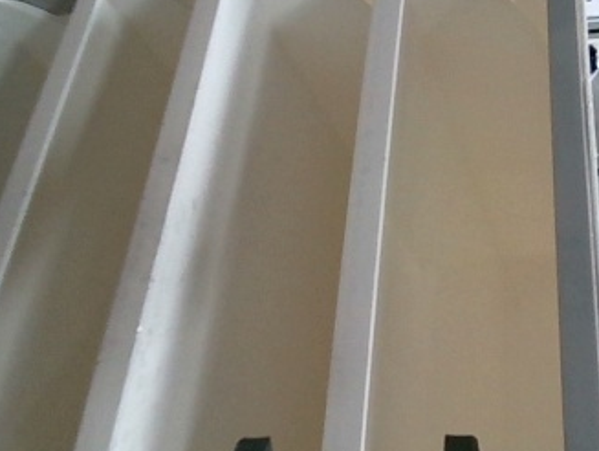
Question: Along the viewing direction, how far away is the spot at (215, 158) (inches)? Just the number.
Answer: 10.3

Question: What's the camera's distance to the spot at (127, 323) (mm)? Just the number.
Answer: 221

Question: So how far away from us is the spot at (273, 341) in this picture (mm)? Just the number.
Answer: 254

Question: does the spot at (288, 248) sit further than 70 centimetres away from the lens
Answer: no

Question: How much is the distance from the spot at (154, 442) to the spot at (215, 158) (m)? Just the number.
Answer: 0.098

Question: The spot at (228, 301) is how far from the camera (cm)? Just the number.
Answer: 25.3

